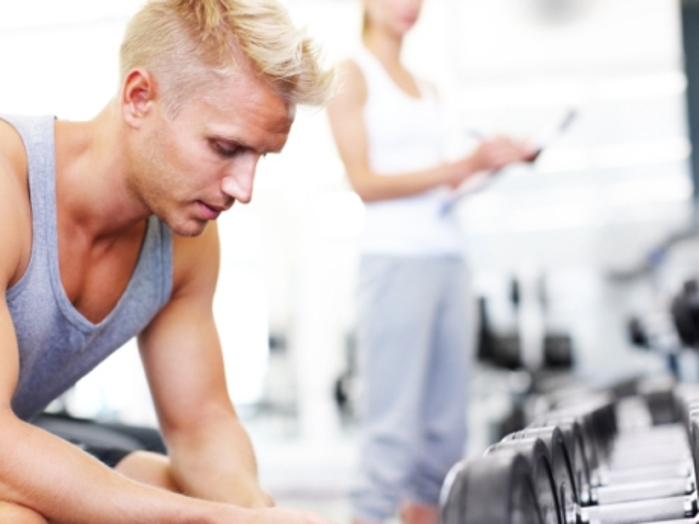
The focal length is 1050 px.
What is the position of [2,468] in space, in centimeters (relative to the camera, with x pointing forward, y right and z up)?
(115, -38, -23)

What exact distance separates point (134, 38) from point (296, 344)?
197 inches

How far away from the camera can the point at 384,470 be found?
2.17 m

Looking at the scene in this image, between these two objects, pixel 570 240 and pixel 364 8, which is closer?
pixel 364 8

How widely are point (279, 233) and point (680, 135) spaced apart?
123 inches

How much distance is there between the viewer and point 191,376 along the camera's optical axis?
1540mm

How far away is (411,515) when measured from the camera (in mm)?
2256

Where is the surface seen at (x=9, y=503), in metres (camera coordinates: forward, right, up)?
(1.15, -0.37, -0.27)

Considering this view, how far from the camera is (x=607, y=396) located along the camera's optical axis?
3133mm

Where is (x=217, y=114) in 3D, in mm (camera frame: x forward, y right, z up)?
(1306, -165, 185)

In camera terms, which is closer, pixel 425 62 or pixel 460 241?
pixel 460 241

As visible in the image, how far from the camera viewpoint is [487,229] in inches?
291

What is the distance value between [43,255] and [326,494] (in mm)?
4236

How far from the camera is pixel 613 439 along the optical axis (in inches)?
85.3

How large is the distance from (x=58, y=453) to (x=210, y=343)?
413mm

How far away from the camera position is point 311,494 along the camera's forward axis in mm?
5371

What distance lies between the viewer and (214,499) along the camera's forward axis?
1.45 m

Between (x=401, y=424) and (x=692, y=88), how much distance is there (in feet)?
23.8

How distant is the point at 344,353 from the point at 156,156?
4.96 meters

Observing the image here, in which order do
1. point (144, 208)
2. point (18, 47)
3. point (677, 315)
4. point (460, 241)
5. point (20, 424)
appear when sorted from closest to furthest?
point (20, 424), point (144, 208), point (460, 241), point (677, 315), point (18, 47)

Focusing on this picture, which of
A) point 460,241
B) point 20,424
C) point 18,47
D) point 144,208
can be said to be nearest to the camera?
point 20,424

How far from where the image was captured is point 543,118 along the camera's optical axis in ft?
23.4

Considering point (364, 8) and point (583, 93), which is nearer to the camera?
point (364, 8)
